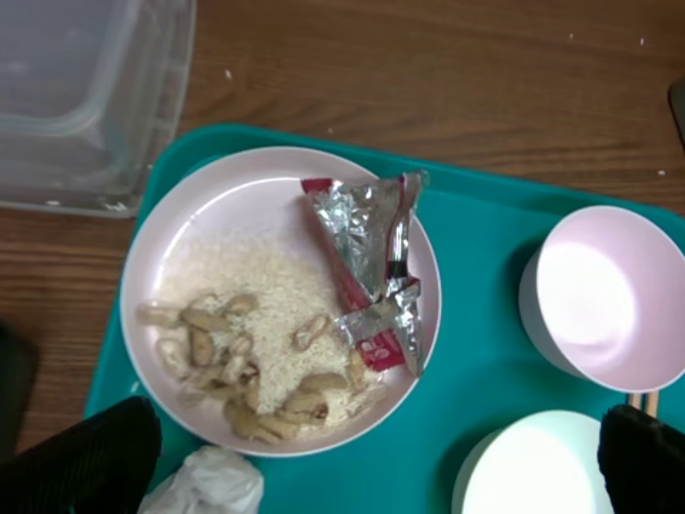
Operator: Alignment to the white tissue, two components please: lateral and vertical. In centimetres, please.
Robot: 7.9 cm left, 12.1 cm down
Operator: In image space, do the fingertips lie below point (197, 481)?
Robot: no
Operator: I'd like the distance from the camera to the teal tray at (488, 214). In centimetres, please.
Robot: ~34.2 cm
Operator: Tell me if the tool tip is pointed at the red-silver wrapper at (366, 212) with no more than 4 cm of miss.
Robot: yes
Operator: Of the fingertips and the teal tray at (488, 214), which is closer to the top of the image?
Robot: the teal tray at (488, 214)
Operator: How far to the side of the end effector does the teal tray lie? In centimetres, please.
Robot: 7.9 cm right
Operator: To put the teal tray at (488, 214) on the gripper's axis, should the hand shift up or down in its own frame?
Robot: down
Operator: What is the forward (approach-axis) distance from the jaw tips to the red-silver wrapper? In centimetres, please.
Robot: ~19.1 cm
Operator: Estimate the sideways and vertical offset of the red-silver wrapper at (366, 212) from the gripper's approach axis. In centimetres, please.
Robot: 0.9 cm left, 2.5 cm down
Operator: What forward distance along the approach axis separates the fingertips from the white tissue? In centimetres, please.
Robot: ~7.8 cm
